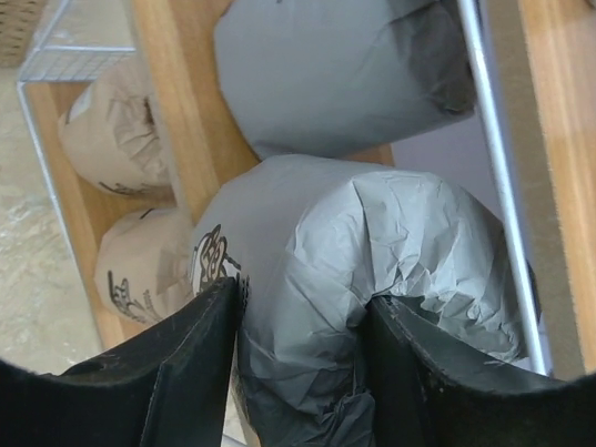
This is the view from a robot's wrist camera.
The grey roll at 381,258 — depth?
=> 12.2 cm.
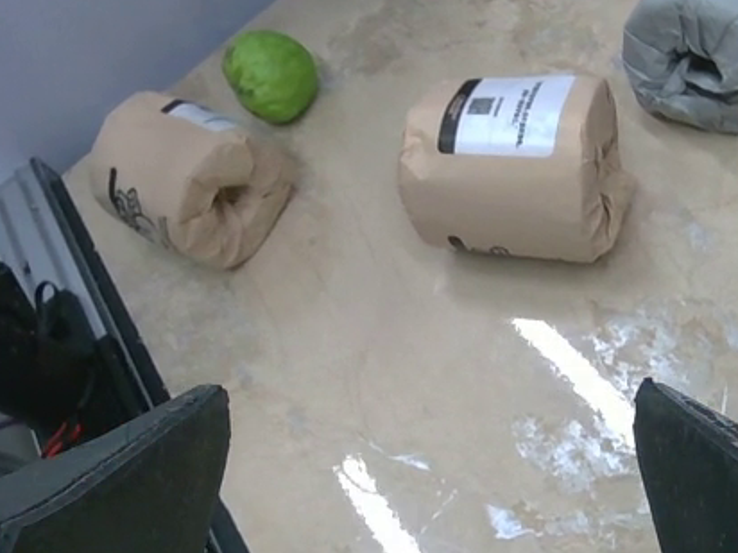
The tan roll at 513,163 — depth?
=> 38.5 cm.
